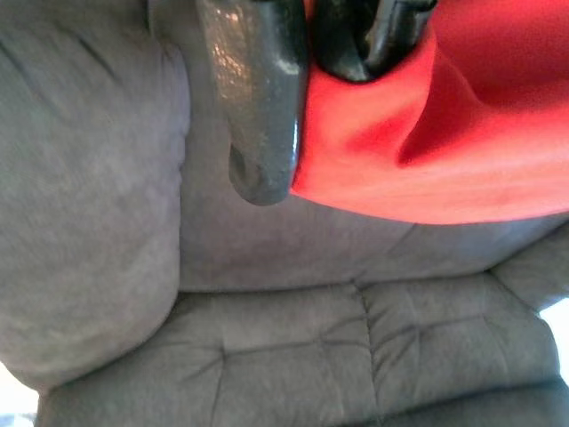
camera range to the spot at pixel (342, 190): 3.1 inches
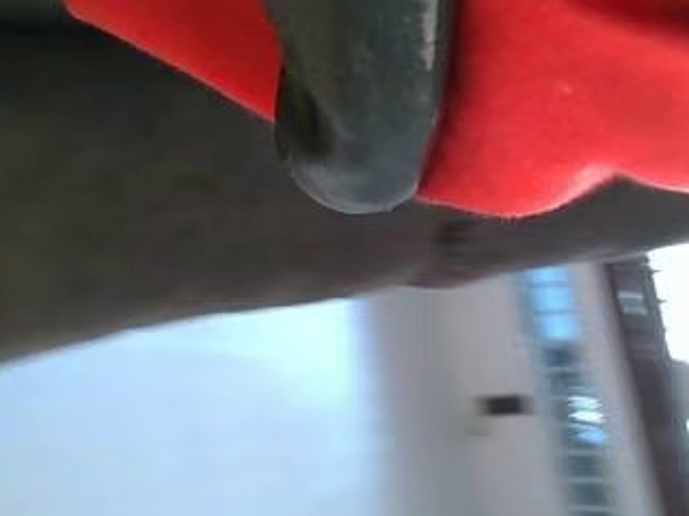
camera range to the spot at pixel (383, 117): 2.7 inches
